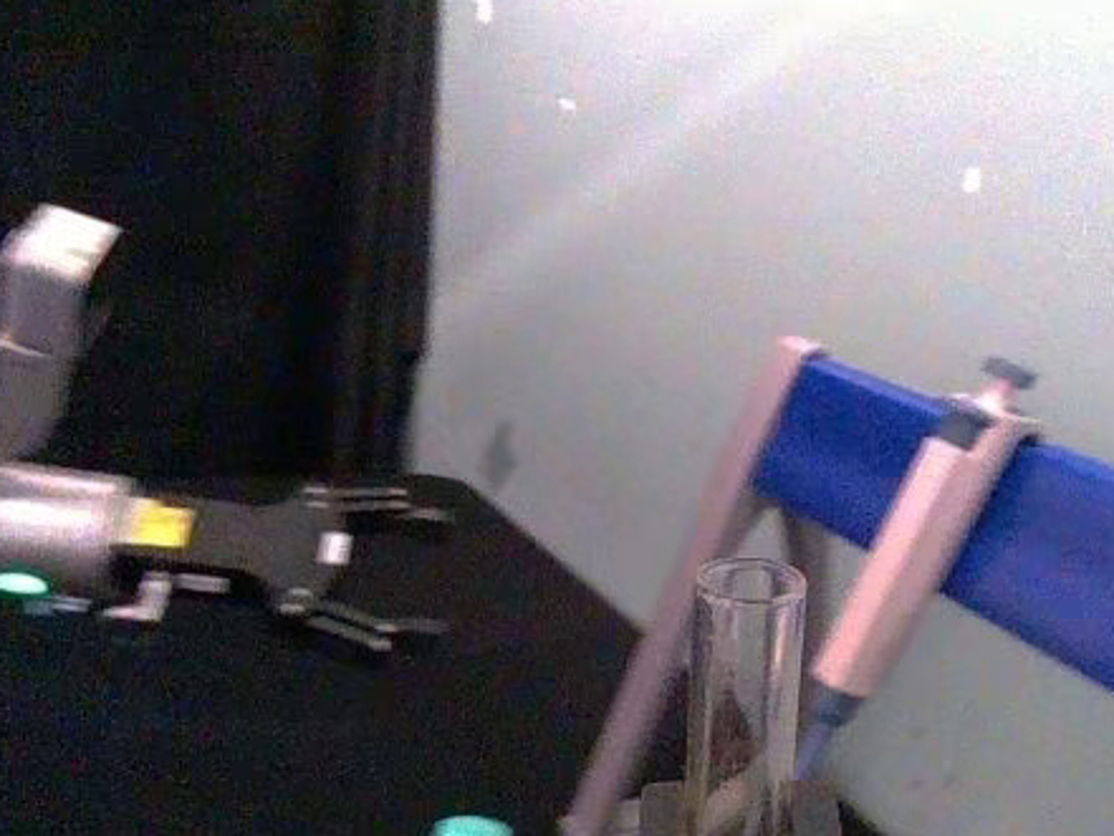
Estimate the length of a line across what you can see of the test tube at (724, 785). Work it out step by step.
True size ≈ 1.4 cm
Edge pixels: (687, 784), (788, 789)
Size in the image = √((788 − 687)² + (789 − 784)²) = 101 px
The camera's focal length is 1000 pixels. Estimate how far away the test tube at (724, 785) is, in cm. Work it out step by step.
Depth = focal length × true size ÷ size in the image = 1000 × 1.4 ÷ 101 = 13.9 cm
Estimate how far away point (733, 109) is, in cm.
66.3
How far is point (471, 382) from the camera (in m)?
1.014
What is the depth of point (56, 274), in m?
0.351
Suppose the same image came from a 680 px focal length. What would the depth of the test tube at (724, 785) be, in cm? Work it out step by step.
Depth = focal length × true size ÷ size in the image = 680 × 1.4 ÷ 101 = 9.4 cm
